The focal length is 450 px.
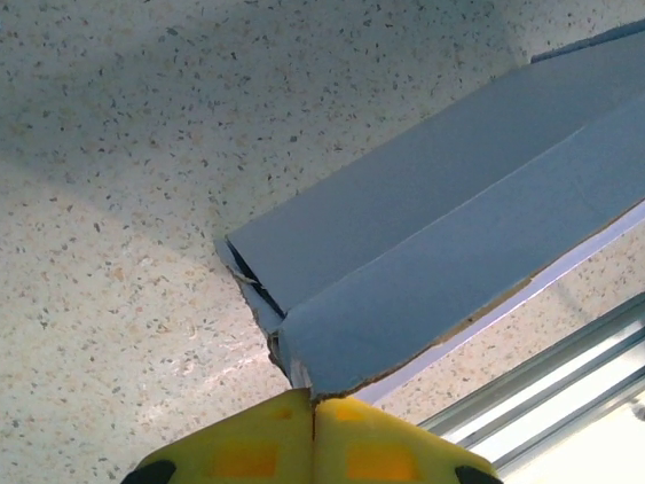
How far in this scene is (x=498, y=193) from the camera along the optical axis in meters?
0.118

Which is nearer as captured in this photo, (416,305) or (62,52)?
(416,305)

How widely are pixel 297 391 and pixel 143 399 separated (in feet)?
0.559

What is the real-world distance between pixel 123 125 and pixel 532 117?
0.172m

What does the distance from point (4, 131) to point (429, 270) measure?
0.192m

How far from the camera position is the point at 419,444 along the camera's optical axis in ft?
0.222

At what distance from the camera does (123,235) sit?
0.688 feet

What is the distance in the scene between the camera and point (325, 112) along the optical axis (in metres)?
0.231

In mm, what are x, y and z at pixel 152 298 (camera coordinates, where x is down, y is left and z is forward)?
(28, 84, 218)

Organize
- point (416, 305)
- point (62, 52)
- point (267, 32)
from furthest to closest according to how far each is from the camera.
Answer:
point (267, 32) → point (62, 52) → point (416, 305)

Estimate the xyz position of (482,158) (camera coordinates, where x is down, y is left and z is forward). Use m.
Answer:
(-0.026, -0.051, 0.144)

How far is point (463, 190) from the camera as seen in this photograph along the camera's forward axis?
0.418 ft

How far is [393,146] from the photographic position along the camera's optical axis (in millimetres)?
225

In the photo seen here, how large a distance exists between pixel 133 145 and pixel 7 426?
14.8 cm

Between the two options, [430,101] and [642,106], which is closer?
[642,106]

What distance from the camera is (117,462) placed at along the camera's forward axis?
0.224 m

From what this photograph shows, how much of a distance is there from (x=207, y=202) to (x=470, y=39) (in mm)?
169

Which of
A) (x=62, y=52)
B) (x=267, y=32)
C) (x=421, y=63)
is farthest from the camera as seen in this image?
(x=421, y=63)

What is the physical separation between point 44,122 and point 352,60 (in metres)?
0.149

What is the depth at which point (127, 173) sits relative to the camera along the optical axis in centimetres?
20.7

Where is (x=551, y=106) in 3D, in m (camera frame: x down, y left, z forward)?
(-0.048, -0.080, 0.159)

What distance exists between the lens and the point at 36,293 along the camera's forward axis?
7.93 inches
